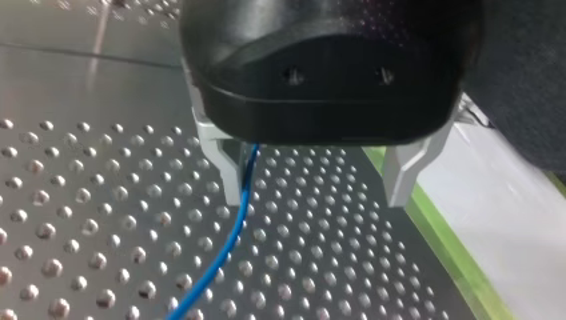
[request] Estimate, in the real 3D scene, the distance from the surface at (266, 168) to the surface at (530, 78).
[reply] 18.1 in.
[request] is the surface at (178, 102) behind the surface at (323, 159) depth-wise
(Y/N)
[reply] N.
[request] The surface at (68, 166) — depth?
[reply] 9.0 in.
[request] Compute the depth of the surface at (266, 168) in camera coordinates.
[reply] 12.3 in.
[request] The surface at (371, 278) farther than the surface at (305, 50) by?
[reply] 8.7 in.
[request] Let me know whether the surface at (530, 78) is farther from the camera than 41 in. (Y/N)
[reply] N.
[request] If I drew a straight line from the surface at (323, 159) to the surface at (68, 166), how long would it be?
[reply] 8.0 in.
